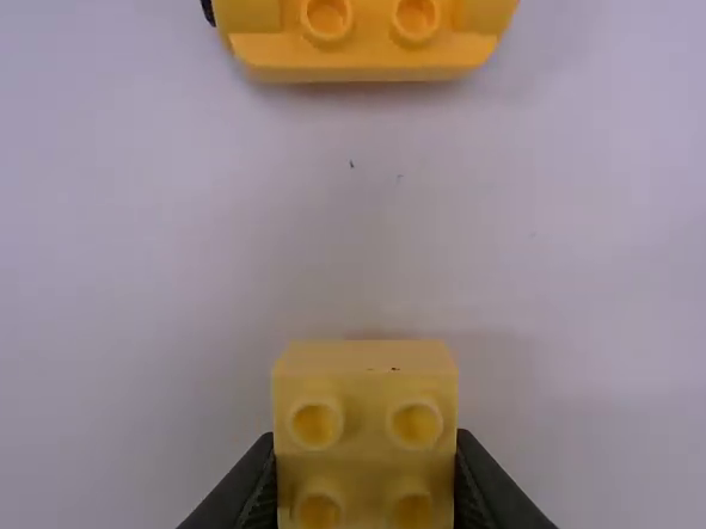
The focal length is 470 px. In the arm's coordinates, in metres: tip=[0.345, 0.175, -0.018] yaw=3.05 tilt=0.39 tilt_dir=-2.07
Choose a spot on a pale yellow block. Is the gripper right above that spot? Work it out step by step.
Pale yellow block: at (366, 474)
Going straight down, the gripper lands at: (368, 459)
Error right in the image ≈ -0.002 m
Error up in the image ≈ 0.004 m
Image right, in the arm's axes = (cos(yaw), sin(yaw)) = (cos(3.05), sin(3.05)) = (-0.996, 0.091)
Image up, in the arm's axes = (-sin(yaw), cos(yaw)) = (-0.091, -0.996)
Move = error right * image right + error up * image up = -0.002 * (-0.996, 0.091) + 0.004 * (-0.091, -0.996) = (0.002, -0.004) m
Target = tip + move = (0.345, 0.175) + (0.002, -0.004) = (0.347, 0.171) m
Distance to move = sqrt(0.002^2 + (-0.004)^2) = 0.004 m
Lined up (within 0.02 m)? 0.004 < 0.02, so yes
